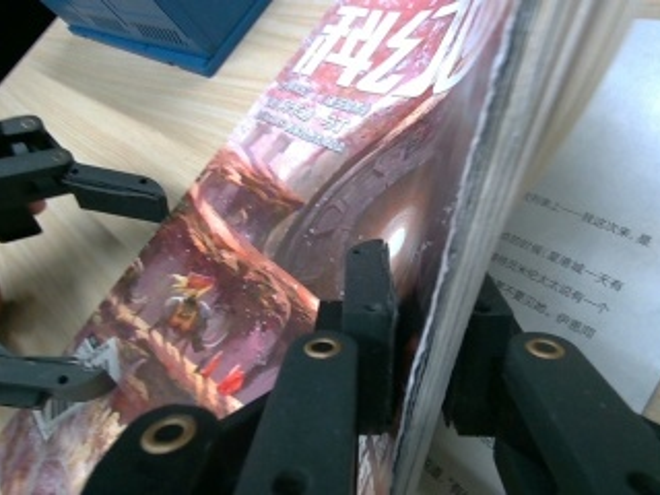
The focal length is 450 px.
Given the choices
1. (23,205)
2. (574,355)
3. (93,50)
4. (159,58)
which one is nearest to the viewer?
(574,355)

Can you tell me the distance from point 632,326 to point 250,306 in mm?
115

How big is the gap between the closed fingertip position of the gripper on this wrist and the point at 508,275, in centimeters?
3.4

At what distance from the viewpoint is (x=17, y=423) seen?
0.200 metres

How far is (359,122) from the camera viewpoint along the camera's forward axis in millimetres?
172

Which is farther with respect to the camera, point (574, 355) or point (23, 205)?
point (23, 205)

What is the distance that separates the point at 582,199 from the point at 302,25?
0.174m

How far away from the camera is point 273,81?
0.213 metres

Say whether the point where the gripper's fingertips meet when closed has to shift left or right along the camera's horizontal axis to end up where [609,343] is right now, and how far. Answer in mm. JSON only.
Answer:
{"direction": "right", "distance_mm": 50}

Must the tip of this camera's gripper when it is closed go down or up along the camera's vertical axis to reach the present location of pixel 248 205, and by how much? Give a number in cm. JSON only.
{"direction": "up", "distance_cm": 2.3}

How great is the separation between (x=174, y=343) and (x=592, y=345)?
13.9cm

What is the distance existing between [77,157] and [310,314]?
0.231 metres

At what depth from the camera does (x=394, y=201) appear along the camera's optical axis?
13.8cm

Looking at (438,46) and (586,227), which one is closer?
(586,227)

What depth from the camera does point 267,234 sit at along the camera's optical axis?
171mm

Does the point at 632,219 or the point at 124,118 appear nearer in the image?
the point at 632,219

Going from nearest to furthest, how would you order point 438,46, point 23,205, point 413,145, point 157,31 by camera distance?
point 413,145
point 438,46
point 23,205
point 157,31

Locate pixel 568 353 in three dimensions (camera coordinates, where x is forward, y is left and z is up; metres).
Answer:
(0.065, -0.036, -0.016)

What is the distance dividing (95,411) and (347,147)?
0.140 metres

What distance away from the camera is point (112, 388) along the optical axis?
0.178 m

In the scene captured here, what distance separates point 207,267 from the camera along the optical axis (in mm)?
180

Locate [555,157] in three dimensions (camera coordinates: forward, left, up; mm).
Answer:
(130, -69, 27)

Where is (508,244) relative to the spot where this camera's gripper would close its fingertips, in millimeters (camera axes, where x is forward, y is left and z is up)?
(15, -34, 7)

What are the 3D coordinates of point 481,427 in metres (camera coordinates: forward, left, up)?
(0.077, -0.027, -0.032)

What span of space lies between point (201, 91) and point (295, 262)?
0.146 meters

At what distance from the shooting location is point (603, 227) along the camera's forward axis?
11.5 cm

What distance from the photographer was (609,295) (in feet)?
0.352
